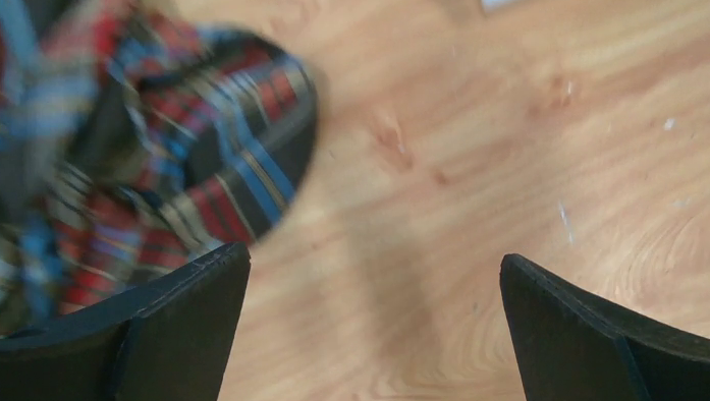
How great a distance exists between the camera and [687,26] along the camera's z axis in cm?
21.5

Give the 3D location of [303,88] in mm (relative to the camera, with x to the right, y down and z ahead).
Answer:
(-26, -56, 222)

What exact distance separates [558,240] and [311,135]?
0.450 ft

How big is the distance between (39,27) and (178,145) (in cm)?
8.0

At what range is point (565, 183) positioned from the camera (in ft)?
0.715

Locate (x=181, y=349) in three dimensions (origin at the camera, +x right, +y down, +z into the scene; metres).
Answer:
(-0.040, 0.035, 0.103)

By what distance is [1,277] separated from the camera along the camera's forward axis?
0.668 ft

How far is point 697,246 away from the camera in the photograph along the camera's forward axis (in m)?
0.203

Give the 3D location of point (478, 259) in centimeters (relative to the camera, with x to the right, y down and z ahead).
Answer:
(6.3, 3.0, 22.2)

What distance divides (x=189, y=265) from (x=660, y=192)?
0.216 metres

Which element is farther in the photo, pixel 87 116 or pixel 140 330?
pixel 87 116

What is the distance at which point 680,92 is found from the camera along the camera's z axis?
0.696ft

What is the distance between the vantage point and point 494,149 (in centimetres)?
22.7

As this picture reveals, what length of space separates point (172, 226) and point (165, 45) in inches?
3.64

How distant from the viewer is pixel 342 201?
0.239m

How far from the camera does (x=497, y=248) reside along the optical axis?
8.71 inches

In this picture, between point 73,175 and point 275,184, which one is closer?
point 73,175

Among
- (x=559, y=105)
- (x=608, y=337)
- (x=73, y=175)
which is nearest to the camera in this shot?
(x=608, y=337)

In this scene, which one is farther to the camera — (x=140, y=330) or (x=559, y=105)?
(x=559, y=105)

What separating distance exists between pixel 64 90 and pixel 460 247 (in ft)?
0.652

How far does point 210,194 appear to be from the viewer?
231 mm

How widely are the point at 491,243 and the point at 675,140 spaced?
10.5 centimetres

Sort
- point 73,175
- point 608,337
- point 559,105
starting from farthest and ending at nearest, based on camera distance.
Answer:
point 559,105, point 73,175, point 608,337
